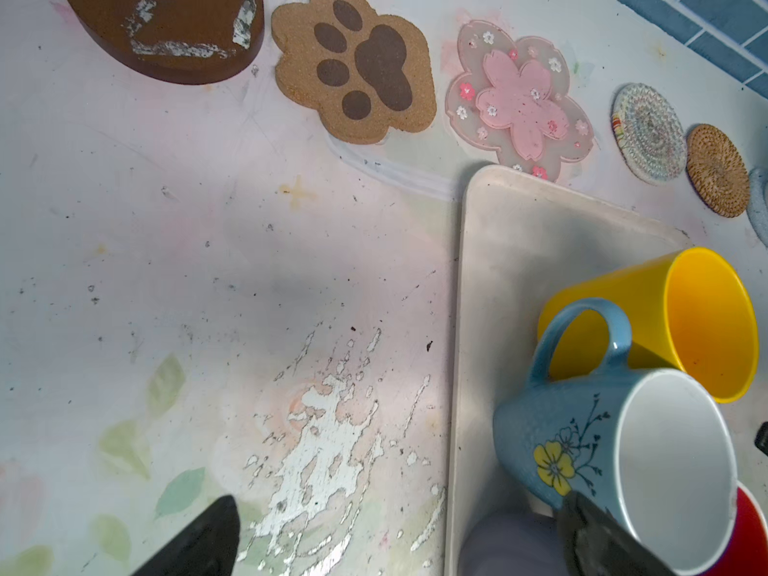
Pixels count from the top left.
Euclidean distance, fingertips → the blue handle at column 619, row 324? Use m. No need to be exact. 0.15 m
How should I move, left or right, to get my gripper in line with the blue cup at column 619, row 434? right
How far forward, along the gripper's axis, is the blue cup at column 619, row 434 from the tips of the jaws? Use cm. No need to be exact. 4 cm
